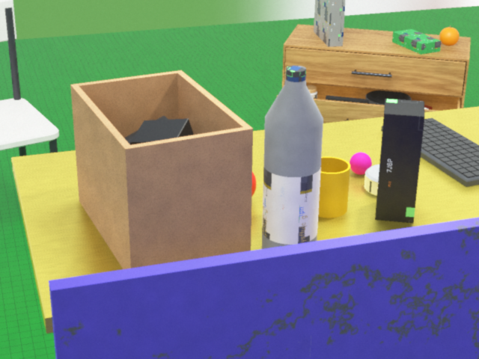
Question: The bottle near (292, 164) is how far from the camera, in cm? Just the number.
Answer: 134

Question: Can you see whether the keyboard near (450, 152) or the box near (400, 160) is farther from the camera?
Answer: keyboard

Question: Estimate how far from the lens the spot at (403, 19) is. (in cm) Just the number.
Answer: 638

Question: Tell me the distance between the camera and the ball near (360, 163). (in cm) Just the number.
Answer: 170

Question: Measure the straight-line distance from the bottle near (292, 164) to the keyboard near (450, 152). (in cm) Just the number.
Answer: 57

Question: Given the spot at (451, 161) and the spot at (399, 178), return the one closer to the camera.
Answer: spot at (399, 178)

Question: What's the z-distance of the spot at (90, 158) from the camera, in cm? Just the number.
Answer: 148

Question: distance between the ball near (360, 163) and the box near (400, 160), in cm? Just the number.
Answer: 20

